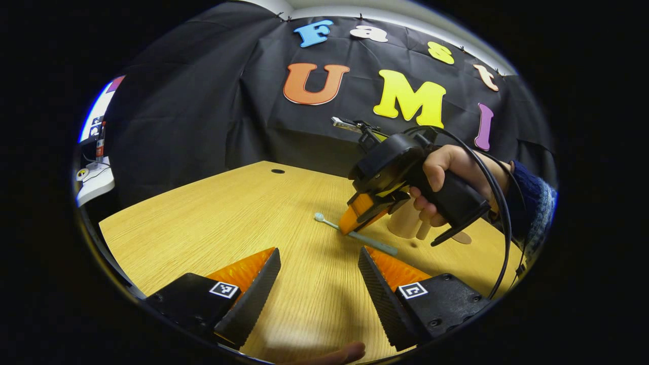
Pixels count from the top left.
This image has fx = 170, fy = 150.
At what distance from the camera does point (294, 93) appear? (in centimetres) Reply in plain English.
Maybe 61.0 centimetres.

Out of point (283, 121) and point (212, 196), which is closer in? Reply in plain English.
Point (212, 196) is nearer.

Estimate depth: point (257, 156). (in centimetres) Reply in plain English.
Estimated at 70.6 centimetres.

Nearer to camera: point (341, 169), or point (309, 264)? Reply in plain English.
point (309, 264)

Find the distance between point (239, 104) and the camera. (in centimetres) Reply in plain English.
Depth: 59.9 centimetres.

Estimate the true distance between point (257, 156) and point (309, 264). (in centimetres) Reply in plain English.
Looks like 65.9 centimetres.

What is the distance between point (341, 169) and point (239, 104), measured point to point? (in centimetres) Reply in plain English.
Close to 59.6 centimetres.

